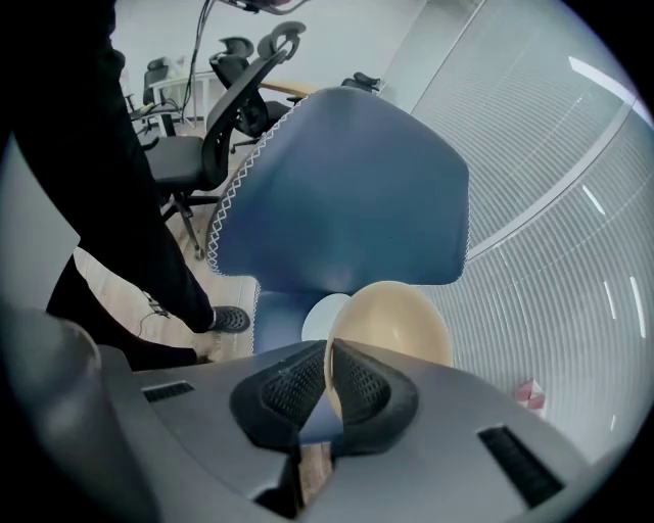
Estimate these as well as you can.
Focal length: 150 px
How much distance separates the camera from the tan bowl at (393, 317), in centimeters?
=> 13.9 cm
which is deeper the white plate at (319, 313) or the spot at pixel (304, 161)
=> the white plate at (319, 313)
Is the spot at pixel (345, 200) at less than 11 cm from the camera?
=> nope
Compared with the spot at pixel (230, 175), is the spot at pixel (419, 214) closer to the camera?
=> yep
